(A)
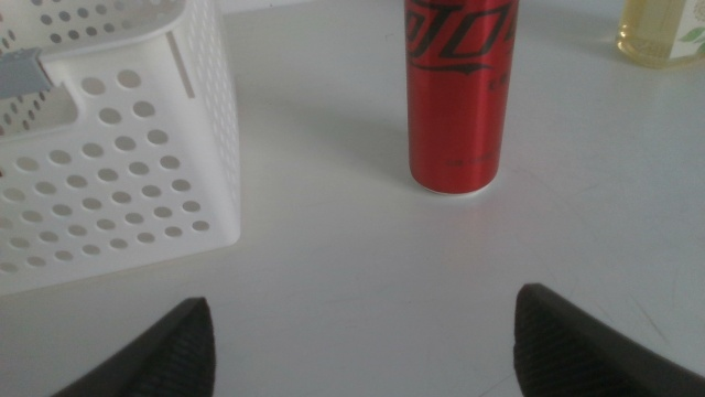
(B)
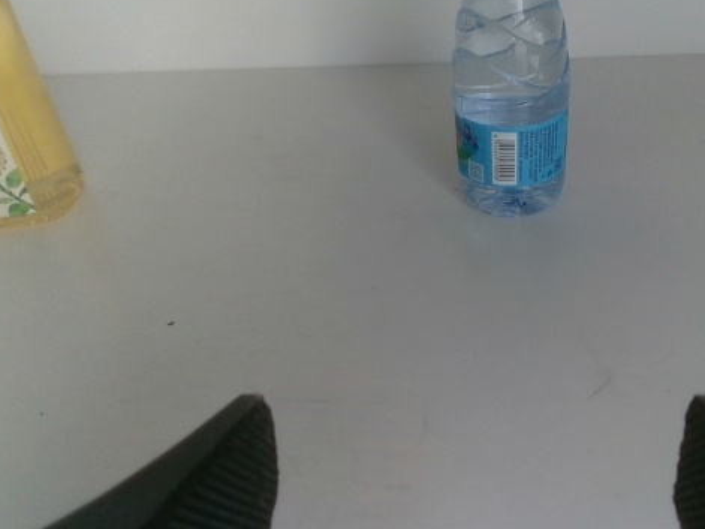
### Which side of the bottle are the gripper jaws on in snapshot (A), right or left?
Left

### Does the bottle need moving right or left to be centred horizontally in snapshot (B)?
Right

